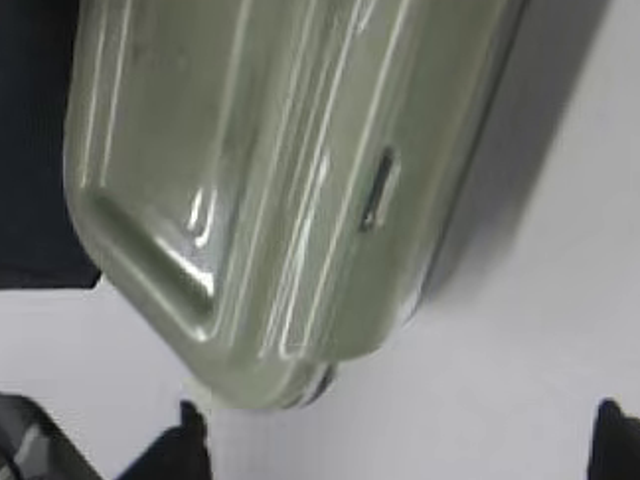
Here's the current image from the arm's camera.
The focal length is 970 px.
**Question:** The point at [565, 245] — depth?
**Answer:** The point at [565, 245] sits about 0.218 m away.

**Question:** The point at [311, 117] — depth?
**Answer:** The point at [311, 117] sits about 0.184 m away.

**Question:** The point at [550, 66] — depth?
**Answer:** The point at [550, 66] sits about 0.215 m away.

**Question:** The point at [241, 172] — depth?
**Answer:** The point at [241, 172] sits about 0.204 m away.

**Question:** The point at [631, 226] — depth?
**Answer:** The point at [631, 226] sits about 0.205 m away.

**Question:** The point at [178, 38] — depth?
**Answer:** The point at [178, 38] sits about 0.211 m away.

